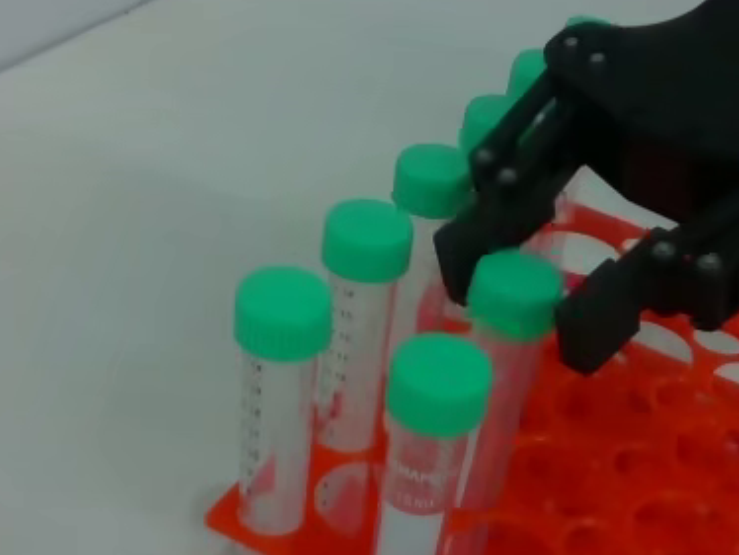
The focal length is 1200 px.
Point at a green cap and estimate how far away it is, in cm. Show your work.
Pixel: (439, 372)
Opposite edges: (388, 386), (491, 386)
Size in pixels = 491 - 388 = 103 px
Actual size ~ 2.0 cm
Depth = focal length * actual size / size in pixels = 1200 * 2.0 / 103 = 23.3 cm
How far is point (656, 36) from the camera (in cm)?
27.2
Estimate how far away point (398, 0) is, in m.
0.660
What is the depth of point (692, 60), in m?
0.266
